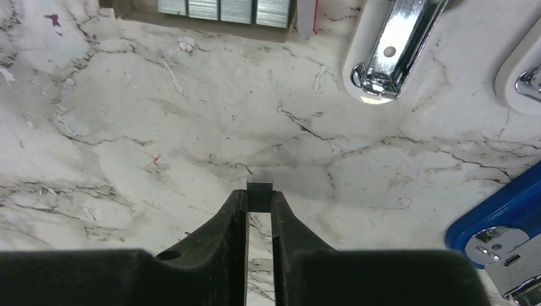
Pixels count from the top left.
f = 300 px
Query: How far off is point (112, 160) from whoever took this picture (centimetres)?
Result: 17.1
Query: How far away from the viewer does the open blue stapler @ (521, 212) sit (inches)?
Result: 5.4
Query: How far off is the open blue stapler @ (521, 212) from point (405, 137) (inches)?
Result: 2.6
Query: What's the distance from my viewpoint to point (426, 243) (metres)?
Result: 0.167
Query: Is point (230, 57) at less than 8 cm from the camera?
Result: No.
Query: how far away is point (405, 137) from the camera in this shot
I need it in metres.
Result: 0.136
